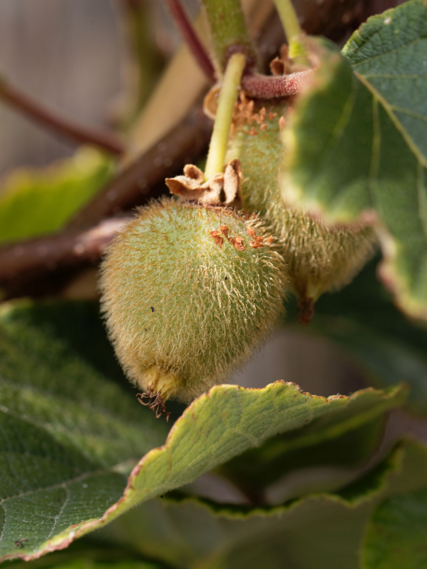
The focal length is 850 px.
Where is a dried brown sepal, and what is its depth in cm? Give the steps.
Location: (210, 186)
Edges: (166, 185), (239, 185)
Span in pixels = 239 - 166 = 73 px
Physical span ≈ 1.8 cm
Depth = focal length · physical span / span in pixels = 850 · 1.8 / 73 = 21.0 cm
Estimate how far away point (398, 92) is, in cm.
18.3
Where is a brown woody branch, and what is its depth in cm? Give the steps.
Location: (150, 169)
Edges: (69, 226), (211, 121)
Span in pixels = √((211 - 69)² + (226 - 121)²) = 177 px
Physical span ≈ 5.3 cm
Depth = focal length · physical span / span in pixels = 850 · 5.3 / 177 = 25.5 cm
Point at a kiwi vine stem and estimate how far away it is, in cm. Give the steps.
Location: (225, 114)
Edges: (208, 179), (238, 53)
Span in pixels = √((238 - 208)² + (179 - 53)²) = 130 px
Physical span ≈ 3.1 cm
Depth = focal length · physical span / span in pixels = 850 · 3.1 / 130 = 20.3 cm
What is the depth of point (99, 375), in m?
0.278
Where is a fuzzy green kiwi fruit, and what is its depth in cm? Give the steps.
Location: (189, 296)
Edges: (158, 400), (218, 207)
Span in pixels = √((218 - 158)² + (400 - 207)²) = 202 px
Physical span ≈ 4.7 cm
Depth = focal length · physical span / span in pixels = 850 · 4.7 / 202 = 19.8 cm
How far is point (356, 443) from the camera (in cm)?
28.4
